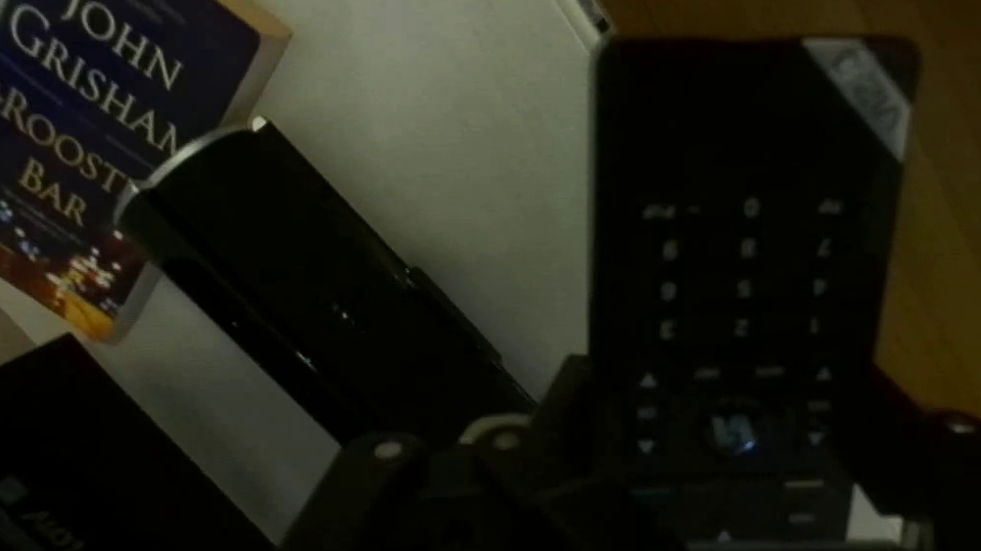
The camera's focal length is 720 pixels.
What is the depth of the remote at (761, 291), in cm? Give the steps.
Real span: about 5.6 cm
Edge pixels: (592, 288), (881, 294)
Span in pixels = sqrt((881 - 592)^2 + (294 - 288)^2) = 289 px
Depth = focal length * real span / span in pixels = 720 * 5.6 / 289 = 14.0 cm
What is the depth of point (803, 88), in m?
0.127
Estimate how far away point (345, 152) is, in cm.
34.1
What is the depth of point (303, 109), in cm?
33.7
